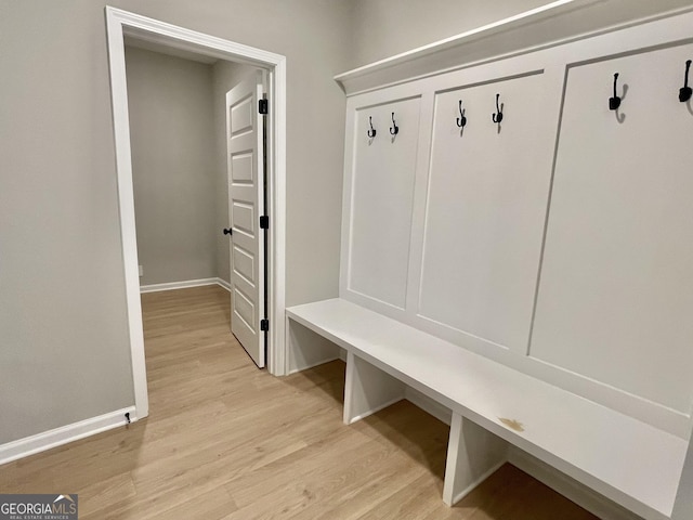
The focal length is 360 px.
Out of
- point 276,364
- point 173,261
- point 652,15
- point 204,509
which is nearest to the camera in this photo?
point 652,15

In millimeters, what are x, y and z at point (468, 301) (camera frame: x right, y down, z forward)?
(645, 221, 1881)

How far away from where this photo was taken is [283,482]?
1.65 metres

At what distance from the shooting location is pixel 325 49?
2344 millimetres

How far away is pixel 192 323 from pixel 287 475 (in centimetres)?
215

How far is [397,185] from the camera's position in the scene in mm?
2195

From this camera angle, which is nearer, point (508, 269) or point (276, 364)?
point (508, 269)

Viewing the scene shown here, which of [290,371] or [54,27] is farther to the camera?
[290,371]

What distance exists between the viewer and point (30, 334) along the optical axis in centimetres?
169

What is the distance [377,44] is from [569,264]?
1.76 meters

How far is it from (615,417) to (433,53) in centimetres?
182

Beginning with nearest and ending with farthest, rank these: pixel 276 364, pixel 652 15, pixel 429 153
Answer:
pixel 652 15 < pixel 429 153 < pixel 276 364

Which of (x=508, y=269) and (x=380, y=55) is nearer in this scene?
(x=508, y=269)

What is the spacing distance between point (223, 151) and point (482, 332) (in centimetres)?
378

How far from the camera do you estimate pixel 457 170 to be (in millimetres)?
1864

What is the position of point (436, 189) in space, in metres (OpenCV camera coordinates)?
(0.50, -0.39, 1.97)

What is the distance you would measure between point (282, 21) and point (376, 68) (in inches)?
25.0

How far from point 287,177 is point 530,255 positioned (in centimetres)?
151

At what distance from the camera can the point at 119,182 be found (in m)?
1.77

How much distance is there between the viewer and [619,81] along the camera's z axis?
4.29 feet

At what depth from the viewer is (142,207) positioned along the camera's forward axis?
4199 millimetres

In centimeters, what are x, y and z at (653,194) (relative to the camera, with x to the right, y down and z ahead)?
(109, -23, 126)

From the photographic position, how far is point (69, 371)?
1.81 metres
